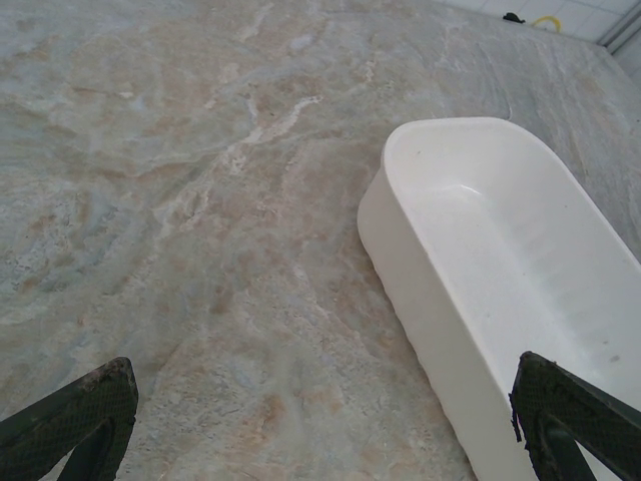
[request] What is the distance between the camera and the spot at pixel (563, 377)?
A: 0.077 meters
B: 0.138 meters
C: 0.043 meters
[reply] A
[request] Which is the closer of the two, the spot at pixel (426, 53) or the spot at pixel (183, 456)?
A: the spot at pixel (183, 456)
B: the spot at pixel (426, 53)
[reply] A
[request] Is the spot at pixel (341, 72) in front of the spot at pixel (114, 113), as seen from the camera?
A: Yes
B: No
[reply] B
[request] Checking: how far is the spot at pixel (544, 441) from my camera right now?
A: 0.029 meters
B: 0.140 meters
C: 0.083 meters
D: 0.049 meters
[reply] C
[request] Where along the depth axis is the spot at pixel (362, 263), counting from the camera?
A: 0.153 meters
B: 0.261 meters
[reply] B
